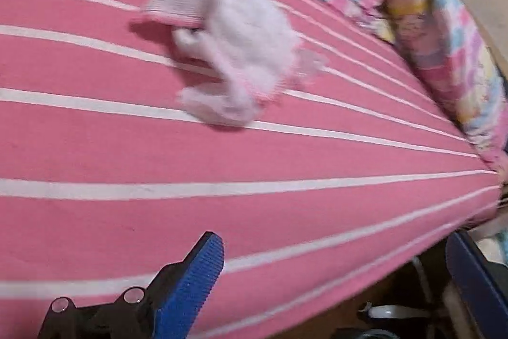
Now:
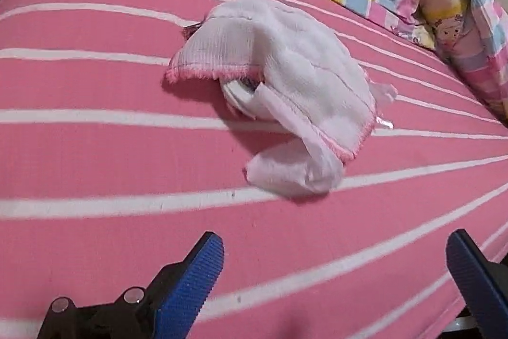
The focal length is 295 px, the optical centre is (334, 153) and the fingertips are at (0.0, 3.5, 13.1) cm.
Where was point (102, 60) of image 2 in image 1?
[87, 0]
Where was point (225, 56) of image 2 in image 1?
[180, 7]
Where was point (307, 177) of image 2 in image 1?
[223, 106]
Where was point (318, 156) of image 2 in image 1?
[234, 90]
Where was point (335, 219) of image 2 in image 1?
[245, 150]
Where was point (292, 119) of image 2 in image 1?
[219, 60]
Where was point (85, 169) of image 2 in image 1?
[59, 75]
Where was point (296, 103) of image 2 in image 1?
[226, 49]
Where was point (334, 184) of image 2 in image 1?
[247, 119]
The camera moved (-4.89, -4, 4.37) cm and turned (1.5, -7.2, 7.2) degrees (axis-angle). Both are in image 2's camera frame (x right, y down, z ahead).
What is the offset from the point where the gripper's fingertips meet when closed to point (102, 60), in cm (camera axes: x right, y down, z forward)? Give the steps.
Match in image 1: (87, 0)
Lens distortion: too large to triangulate
Depth by eye ≈ 17.3 cm
Right of the camera ≈ -18.5 cm
Down from the camera ≈ -7.4 cm
Offset = (right, down, depth) − fingertips = (-18.5, -7.4, 17.3) − (0.0, 3.5, 13.1) = (-18.5, -10.9, 4.2) cm
If I closed now, would that point be between the fingertips? no
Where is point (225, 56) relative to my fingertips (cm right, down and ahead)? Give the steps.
Match in image 1: (180, 7)
Lens distortion: too large to triangulate
Depth by eye ≈ 20.5 cm
Right of the camera ≈ -8.2 cm
Down from the camera ≈ -7.4 cm
Offset = (right, down, depth) − fingertips = (-8.2, -7.4, 20.5) − (0.0, 3.5, 13.1) = (-8.2, -10.9, 7.4) cm
If I closed now, would that point be between the fingertips? no
